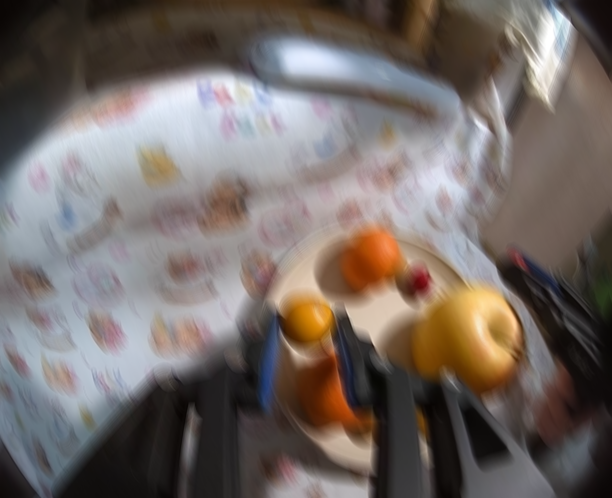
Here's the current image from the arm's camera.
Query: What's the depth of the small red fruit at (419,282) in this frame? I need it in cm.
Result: 19 centimeters
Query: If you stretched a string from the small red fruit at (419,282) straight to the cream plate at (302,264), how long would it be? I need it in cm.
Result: 10 centimeters
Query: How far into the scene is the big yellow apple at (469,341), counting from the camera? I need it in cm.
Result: 10 centimeters
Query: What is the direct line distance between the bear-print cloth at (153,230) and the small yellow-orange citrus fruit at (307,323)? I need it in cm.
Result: 9 centimeters
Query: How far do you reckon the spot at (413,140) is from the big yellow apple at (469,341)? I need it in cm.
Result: 14 centimeters
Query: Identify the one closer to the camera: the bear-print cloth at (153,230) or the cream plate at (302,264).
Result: The bear-print cloth
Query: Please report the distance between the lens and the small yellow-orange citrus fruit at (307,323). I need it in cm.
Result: 11 centimeters
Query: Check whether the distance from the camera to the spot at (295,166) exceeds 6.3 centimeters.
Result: Yes
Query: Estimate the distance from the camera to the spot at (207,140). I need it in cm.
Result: 8 centimeters
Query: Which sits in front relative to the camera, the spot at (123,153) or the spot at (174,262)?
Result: The spot at (123,153)
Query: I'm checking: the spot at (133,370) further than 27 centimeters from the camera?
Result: No
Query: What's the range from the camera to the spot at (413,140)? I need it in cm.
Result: 15 centimeters
